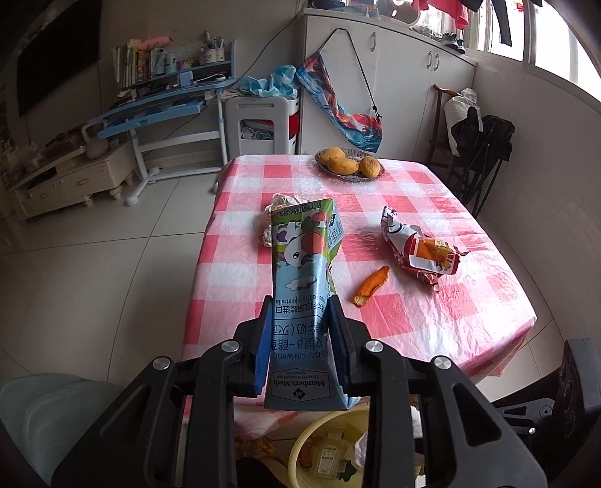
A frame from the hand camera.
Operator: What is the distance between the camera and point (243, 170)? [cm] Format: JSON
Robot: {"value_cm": 45.0}
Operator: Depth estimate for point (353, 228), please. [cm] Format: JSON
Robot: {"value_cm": 34.4}
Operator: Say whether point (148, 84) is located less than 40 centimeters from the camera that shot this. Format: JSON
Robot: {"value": false}
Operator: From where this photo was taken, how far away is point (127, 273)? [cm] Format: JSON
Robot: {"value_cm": 76.0}
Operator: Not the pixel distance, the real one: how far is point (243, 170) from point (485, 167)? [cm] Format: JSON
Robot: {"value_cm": 121.2}
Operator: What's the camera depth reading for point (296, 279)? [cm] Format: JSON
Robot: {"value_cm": 11.8}
